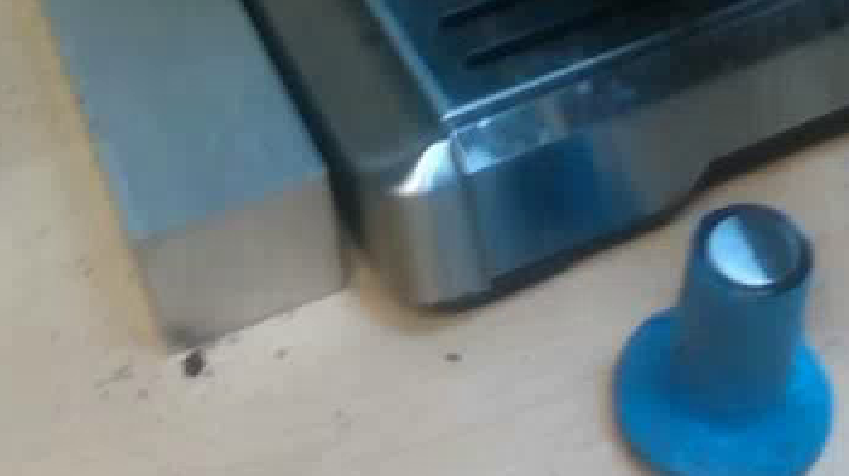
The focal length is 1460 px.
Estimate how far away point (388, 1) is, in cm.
38.6
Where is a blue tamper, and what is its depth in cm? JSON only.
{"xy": [722, 382], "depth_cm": 32.9}
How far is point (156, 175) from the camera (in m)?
0.367
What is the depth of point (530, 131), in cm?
35.6
